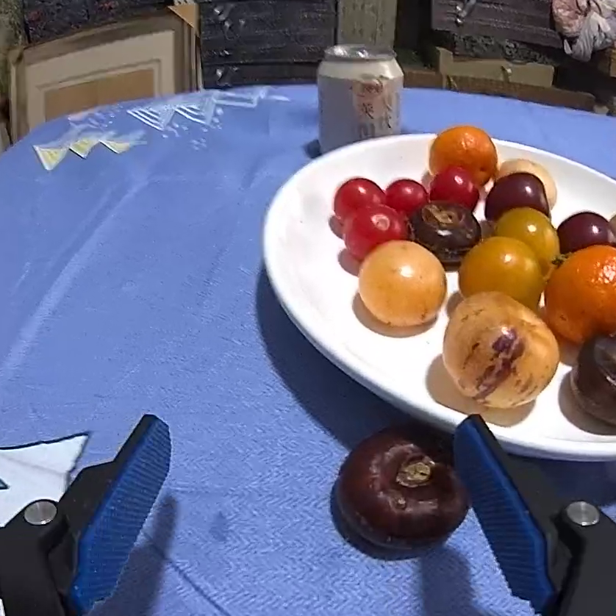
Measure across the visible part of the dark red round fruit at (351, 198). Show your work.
True span ≈ 2.7 cm
Edges: (333, 208), (378, 185)
Apparent span = sqrt((378 - 333)^2 + (208 - 185)^2) = 51 px
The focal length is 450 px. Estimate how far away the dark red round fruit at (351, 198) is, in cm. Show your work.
Distance from the camera = focal length * true span / apparent span = 450 * 2.7 / 51 = 23.8 cm
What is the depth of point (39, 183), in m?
0.351
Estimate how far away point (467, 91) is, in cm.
112.7
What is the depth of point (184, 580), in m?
0.123
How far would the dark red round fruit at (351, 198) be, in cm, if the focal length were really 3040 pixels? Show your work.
Distance from the camera = focal length * true span / apparent span = 3040 * 2.7 / 51 = 160.9 cm
